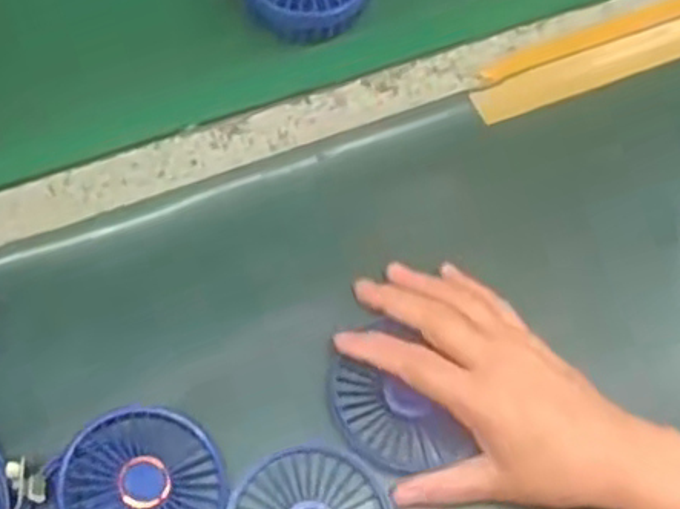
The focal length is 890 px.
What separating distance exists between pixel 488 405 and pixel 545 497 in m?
0.056

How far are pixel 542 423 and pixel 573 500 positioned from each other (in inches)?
1.81

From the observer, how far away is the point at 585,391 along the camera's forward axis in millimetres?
470

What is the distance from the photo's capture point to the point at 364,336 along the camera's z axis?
494mm

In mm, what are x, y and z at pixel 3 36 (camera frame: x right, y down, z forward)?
(-265, -172, 678)

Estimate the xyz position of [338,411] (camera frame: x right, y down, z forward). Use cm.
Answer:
(-0.2, 8.7, 49.8)

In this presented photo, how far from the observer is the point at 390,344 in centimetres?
48.8

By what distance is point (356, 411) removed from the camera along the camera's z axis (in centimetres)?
49.7

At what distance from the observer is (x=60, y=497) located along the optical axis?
45.3 cm

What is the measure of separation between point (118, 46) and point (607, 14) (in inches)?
15.06

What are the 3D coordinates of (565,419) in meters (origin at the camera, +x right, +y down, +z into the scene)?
(0.110, 0.082, 0.456)

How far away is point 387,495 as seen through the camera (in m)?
0.482

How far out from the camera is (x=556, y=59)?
58.6cm

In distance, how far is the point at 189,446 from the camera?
1.595ft

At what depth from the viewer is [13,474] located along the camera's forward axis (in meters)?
0.449

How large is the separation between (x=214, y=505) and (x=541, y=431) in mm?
175
